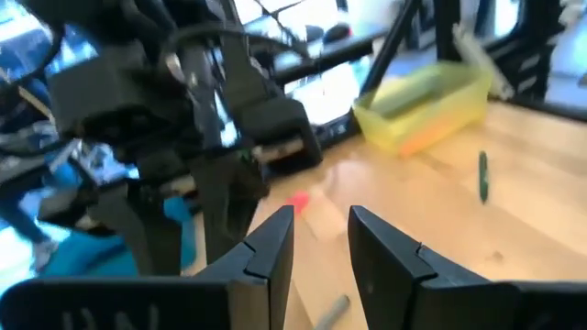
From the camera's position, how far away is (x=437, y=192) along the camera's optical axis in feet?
1.21

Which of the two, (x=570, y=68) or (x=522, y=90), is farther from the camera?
(x=570, y=68)

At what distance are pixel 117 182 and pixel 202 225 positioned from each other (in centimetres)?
29.5

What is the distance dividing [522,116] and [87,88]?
52.6 cm

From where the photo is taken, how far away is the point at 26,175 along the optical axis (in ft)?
4.47

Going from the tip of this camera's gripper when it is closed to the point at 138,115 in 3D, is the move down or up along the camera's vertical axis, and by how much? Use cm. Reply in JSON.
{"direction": "up", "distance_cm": 4.8}

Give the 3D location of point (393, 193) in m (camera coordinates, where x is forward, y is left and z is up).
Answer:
(0.391, -0.128, -0.034)

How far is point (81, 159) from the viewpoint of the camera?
66.77 inches

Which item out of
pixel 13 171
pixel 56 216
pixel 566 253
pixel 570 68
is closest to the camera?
pixel 56 216

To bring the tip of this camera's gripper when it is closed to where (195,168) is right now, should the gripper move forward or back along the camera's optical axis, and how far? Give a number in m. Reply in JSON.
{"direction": "forward", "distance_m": 0.068}

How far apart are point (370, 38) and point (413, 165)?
546 millimetres

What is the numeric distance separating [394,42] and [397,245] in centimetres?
49.5

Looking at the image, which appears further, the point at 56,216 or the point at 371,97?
the point at 371,97

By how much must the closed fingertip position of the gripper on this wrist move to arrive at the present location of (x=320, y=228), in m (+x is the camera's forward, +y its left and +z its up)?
(0.274, -0.021, -0.059)

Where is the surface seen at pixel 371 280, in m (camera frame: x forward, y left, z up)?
(0.081, -0.020, -0.031)

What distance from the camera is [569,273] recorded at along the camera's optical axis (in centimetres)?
24.6

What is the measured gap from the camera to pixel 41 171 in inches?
54.73

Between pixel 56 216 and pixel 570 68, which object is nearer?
pixel 56 216

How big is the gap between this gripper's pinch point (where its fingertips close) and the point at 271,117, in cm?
8.4

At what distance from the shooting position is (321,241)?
36.5 cm

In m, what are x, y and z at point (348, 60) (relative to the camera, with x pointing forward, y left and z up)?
(0.845, -0.150, 0.308)

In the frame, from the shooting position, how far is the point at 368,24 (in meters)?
0.91

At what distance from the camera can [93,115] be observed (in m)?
0.15

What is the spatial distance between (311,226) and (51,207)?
27.3cm

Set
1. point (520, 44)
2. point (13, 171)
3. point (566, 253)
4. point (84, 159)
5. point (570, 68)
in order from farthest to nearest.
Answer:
1. point (570, 68)
2. point (84, 159)
3. point (13, 171)
4. point (520, 44)
5. point (566, 253)

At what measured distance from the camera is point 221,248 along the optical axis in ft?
0.55

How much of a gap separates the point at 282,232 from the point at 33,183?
1.84m
